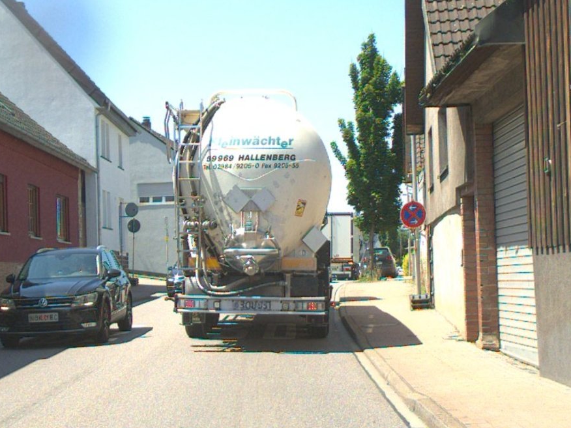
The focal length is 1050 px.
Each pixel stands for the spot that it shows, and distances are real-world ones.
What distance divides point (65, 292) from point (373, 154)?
28.4m

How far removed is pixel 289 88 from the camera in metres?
16.4

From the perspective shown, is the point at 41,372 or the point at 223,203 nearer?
the point at 41,372

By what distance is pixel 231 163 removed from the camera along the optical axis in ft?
51.4

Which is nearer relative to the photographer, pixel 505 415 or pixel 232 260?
pixel 505 415

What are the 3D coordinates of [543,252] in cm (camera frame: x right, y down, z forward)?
(274, 39, 1134)

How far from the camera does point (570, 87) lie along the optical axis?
10.0m

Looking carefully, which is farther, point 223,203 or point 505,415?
point 223,203

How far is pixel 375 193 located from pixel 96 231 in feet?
39.3

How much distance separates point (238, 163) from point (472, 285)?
13.8 feet

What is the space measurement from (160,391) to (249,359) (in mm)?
3681

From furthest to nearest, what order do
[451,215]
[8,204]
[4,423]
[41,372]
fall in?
[8,204] > [451,215] > [41,372] > [4,423]

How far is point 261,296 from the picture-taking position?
15608 millimetres

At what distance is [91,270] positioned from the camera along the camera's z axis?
19.8 m

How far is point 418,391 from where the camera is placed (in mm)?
10875

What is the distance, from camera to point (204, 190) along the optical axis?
15832mm

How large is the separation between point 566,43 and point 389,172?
3468cm

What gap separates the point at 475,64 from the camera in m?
12.7

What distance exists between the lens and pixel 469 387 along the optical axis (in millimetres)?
10900

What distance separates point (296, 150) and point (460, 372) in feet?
15.5

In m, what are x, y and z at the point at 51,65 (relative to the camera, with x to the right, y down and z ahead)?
(-9.32, -5.62, 41.62)

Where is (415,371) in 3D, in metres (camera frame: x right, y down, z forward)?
(1.58, 1.83, 12.83)

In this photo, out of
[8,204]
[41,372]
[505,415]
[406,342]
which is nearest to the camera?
[505,415]
